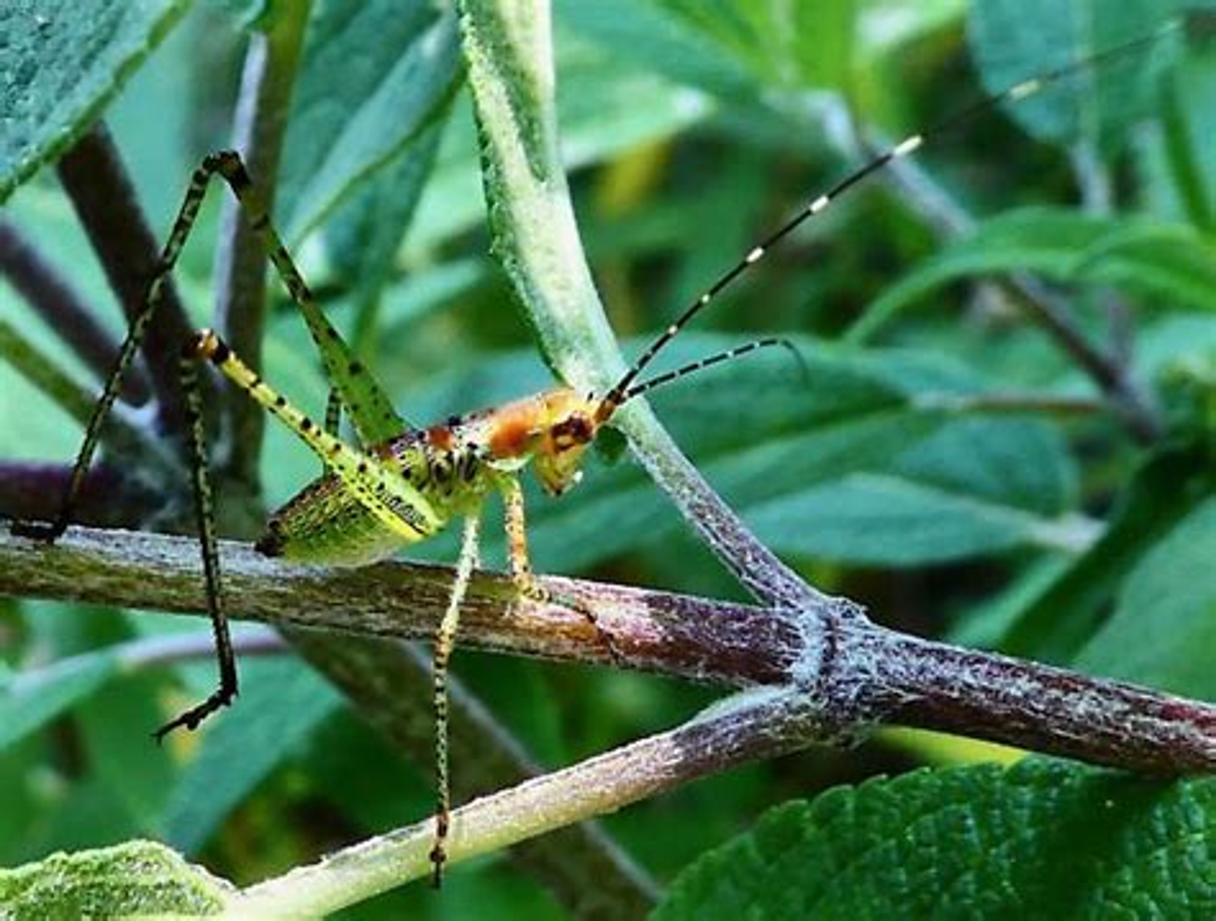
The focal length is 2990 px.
In the real scene, the katydid nymph at (424, 457) and the green leaf at (806, 455) are separated by three centimetres, point to point.
